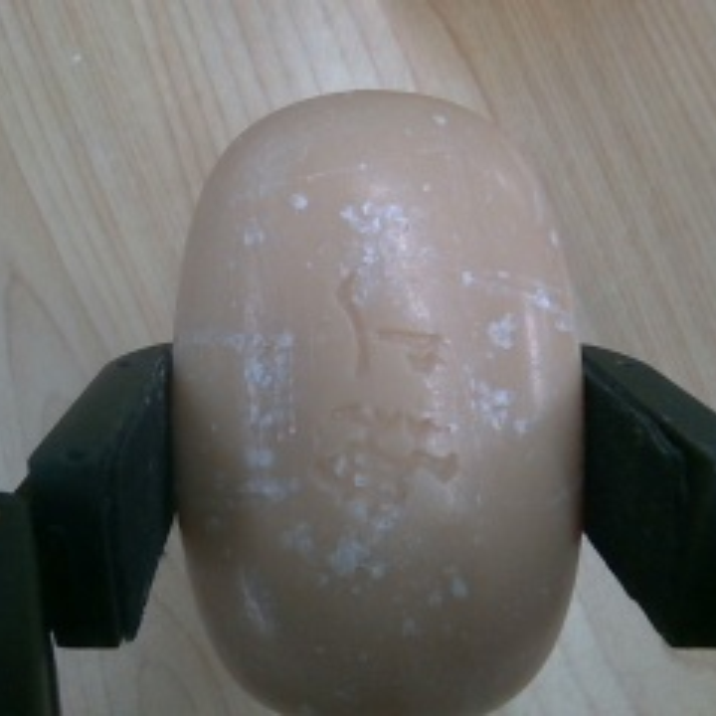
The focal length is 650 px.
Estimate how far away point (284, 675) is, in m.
0.072
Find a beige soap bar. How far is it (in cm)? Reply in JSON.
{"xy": [377, 380], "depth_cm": 7.0}
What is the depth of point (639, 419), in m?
0.073
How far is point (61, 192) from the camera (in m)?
0.161
